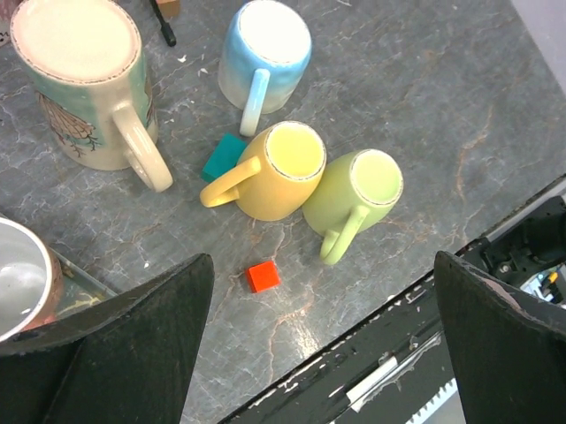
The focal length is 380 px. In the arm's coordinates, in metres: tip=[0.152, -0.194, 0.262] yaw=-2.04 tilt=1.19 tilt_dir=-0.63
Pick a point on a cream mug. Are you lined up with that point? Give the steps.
Cream mug: at (74, 35)
Going straight down, the gripper lands at: (228, 298)
Error right in the image ≈ -0.129 m
Error up in the image ≈ 0.158 m
Image right, in the arm's axes = (cos(yaw), sin(yaw)) = (cos(-2.04), sin(-2.04)) = (-0.452, -0.892)
Image up, in the arm's axes = (-sin(yaw), cos(yaw)) = (0.892, -0.452)
Move = error right × image right + error up × image up = -0.129 × (-0.452, -0.892) + 0.158 × (0.892, -0.452) = (0.199, 0.044) m
Target = tip + move = (0.152, -0.194) + (0.199, 0.044) = (0.351, -0.150) m
Length of the move = √(0.199² + 0.044²) = 0.204 m
Lined up (within 0.02 m)? 0.204 ≥ 0.02, so no
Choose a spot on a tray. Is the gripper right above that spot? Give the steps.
Tray: at (85, 291)
Going straight down, the gripper lands at: (228, 298)
Error right in the image ≈ -0.124 m
Error up in the image ≈ 0.003 m
Image right, in the arm's axes = (cos(yaw), sin(yaw)) = (cos(-2.04), sin(-2.04)) = (-0.452, -0.892)
Image up, in the arm's axes = (-sin(yaw), cos(yaw)) = (0.892, -0.452)
Move = error right × image right + error up × image up = -0.124 × (-0.452, -0.892) + 0.003 × (0.892, -0.452) = (0.059, 0.109) m
Target = tip + move = (0.152, -0.194) + (0.059, 0.109) = (0.211, -0.085) m
Length of the move = √(0.059² + 0.109²) = 0.124 m
Lined up (within 0.02 m)? 0.124 ≥ 0.02, so no
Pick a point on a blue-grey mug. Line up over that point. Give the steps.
Blue-grey mug: at (264, 59)
Going straight down, the gripper lands at: (228, 298)
Error right in the image ≈ 0.006 m
Error up in the image ≈ 0.214 m
Image right, in the arm's axes = (cos(yaw), sin(yaw)) = (cos(-2.04), sin(-2.04)) = (-0.452, -0.892)
Image up, in the arm's axes = (-sin(yaw), cos(yaw)) = (0.892, -0.452)
Move = error right × image right + error up × image up = 0.006 × (-0.452, -0.892) + 0.214 × (0.892, -0.452) = (0.188, -0.102) m
Target = tip + move = (0.152, -0.194) + (0.188, -0.102) = (0.340, -0.296) m
Length of the move = √(0.188² + (-0.102)²) = 0.214 m
Lined up before the move (within 0.02 m)? 0.214 ≥ 0.02, so no
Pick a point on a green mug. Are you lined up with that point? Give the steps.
Green mug: at (355, 194)
Going straight down, the gripper lands at: (228, 298)
Error right in the image ≈ 0.093 m
Error up in the image ≈ 0.088 m
Image right, in the arm's axes = (cos(yaw), sin(yaw)) = (cos(-2.04), sin(-2.04)) = (-0.452, -0.892)
Image up, in the arm's axes = (-sin(yaw), cos(yaw)) = (0.892, -0.452)
Move = error right × image right + error up × image up = 0.093 × (-0.452, -0.892) + 0.088 × (0.892, -0.452) = (0.036, -0.123) m
Target = tip + move = (0.152, -0.194) + (0.036, -0.123) = (0.188, -0.317) m
Length of the move = √(0.036² + (-0.123)²) = 0.128 m
Lined up (within 0.02 m)? 0.128 ≥ 0.02, so no
